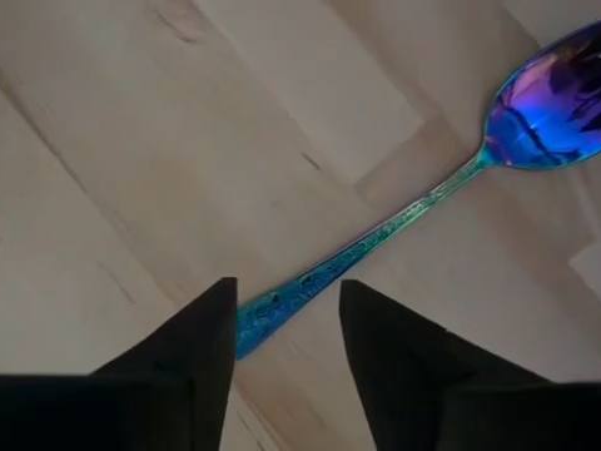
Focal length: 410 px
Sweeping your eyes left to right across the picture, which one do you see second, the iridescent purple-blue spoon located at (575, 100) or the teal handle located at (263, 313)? The iridescent purple-blue spoon.
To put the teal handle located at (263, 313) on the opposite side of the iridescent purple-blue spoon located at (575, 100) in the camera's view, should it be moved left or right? Right.
